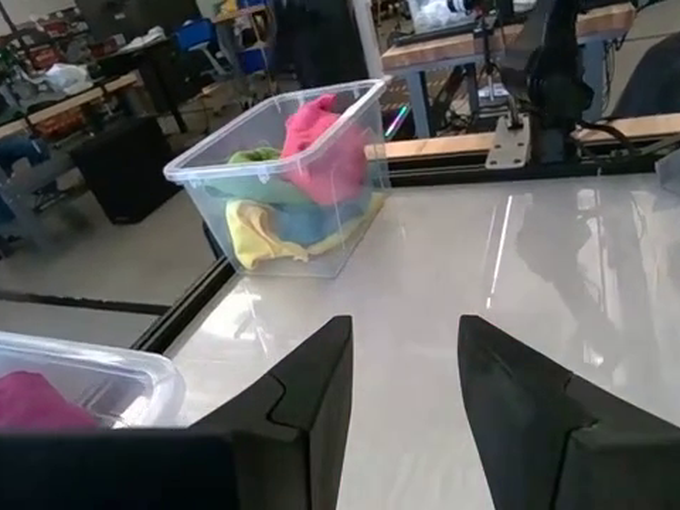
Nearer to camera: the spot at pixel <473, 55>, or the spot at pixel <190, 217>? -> The spot at pixel <473, 55>.
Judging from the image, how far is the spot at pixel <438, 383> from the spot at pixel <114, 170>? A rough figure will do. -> 3.4 metres.
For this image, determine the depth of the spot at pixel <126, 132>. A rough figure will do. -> 3.4 metres.
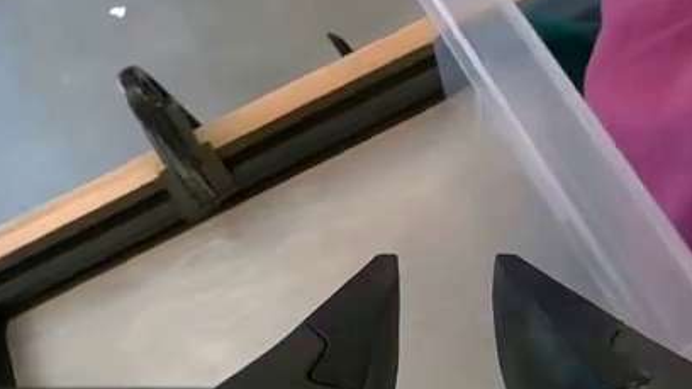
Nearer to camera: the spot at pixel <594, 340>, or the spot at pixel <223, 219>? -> The spot at pixel <594, 340>.
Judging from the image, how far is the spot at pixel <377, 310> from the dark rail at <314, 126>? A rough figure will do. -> 0.2 metres.
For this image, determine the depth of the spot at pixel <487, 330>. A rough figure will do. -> 0.2 metres.
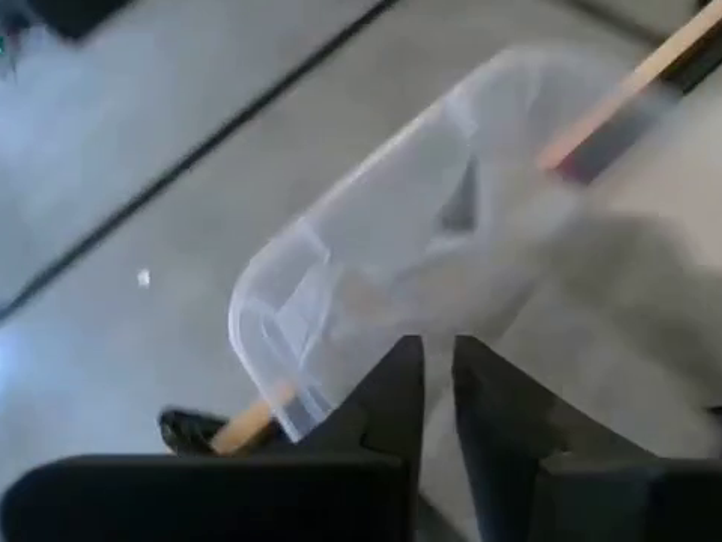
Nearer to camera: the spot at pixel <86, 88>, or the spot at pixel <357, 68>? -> The spot at pixel <357, 68>.
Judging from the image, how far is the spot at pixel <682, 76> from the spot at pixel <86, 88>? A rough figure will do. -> 2.3 metres.
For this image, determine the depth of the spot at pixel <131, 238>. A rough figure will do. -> 1.6 metres.
